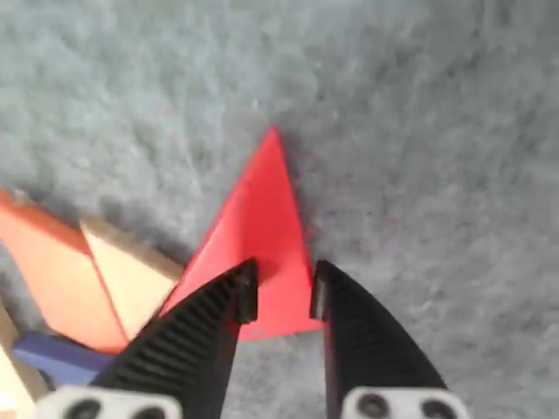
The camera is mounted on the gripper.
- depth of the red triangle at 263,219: 0.121 m
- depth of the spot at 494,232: 0.124 m
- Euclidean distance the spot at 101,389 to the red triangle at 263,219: 0.062 m
